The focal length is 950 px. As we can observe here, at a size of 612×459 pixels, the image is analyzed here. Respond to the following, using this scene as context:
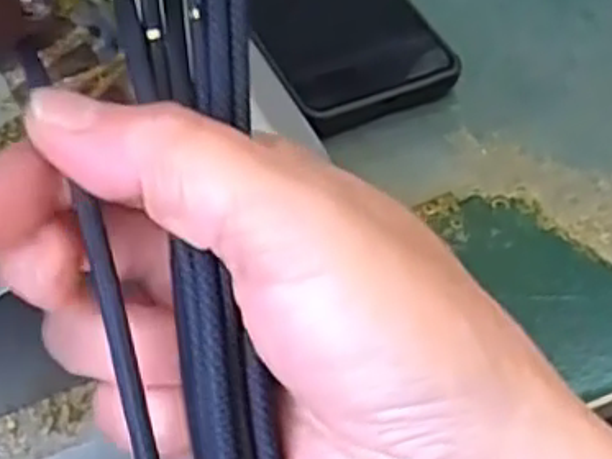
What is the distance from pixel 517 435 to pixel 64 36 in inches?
4.71

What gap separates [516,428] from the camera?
159mm

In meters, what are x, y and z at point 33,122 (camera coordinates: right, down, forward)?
(-0.049, -0.019, 0.167)

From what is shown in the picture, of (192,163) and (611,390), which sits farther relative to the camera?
(611,390)

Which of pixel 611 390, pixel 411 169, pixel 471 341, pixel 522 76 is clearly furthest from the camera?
pixel 522 76

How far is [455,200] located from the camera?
0.375 metres

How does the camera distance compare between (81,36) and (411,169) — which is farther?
(411,169)

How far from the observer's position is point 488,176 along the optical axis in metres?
0.387

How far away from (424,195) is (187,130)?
0.225 metres

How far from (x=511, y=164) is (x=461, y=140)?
22 millimetres

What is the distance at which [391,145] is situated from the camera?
1.278 ft

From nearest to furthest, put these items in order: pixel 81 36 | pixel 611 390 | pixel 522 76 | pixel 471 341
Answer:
pixel 471 341, pixel 81 36, pixel 611 390, pixel 522 76

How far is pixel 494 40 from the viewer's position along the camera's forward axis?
432 mm

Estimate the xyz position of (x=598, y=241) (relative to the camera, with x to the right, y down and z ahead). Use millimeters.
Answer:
(113, 5, 375)

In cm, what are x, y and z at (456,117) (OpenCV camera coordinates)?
(6.3, -4.7, 40.3)

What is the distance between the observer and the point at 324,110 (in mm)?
377

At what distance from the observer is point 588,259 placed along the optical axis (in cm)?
37.0

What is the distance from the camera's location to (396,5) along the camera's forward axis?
0.422 meters

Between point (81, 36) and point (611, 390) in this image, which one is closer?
point (81, 36)

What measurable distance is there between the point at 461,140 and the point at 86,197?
9.99 inches

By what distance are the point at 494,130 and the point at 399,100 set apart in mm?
43

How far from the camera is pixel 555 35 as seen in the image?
0.440 metres

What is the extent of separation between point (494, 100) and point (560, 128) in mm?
30
